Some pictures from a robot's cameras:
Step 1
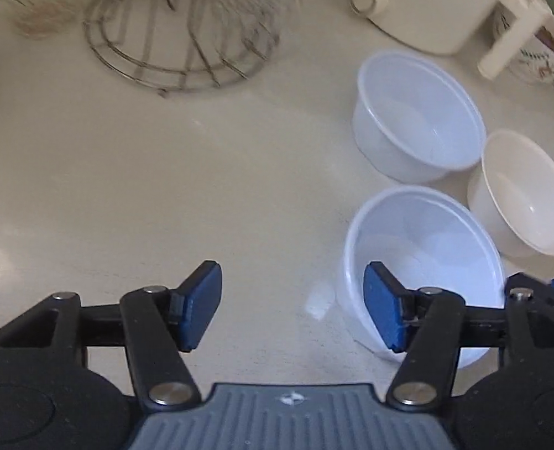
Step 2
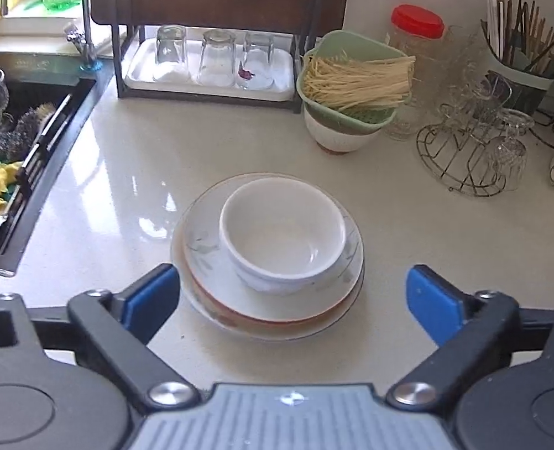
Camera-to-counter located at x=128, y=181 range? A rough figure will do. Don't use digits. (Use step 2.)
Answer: Fifty-one centimetres.
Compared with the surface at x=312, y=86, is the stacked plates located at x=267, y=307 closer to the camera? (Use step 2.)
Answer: Yep.
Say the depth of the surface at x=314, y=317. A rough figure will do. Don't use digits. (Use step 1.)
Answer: Twenty-five centimetres.
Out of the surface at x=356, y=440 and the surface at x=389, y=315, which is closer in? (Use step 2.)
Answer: The surface at x=356, y=440.
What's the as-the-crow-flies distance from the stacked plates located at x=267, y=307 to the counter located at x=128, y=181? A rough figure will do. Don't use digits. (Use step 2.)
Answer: Twenty-six centimetres.
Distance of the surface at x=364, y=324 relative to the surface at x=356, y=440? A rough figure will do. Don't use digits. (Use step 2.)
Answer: Forty centimetres.
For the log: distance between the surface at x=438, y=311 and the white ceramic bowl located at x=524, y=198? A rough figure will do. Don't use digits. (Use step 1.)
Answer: Thirty-three centimetres.
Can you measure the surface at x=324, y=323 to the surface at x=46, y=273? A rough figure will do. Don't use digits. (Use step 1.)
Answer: Seventeen centimetres.
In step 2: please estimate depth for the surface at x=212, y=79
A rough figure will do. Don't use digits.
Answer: Sixty-four centimetres.
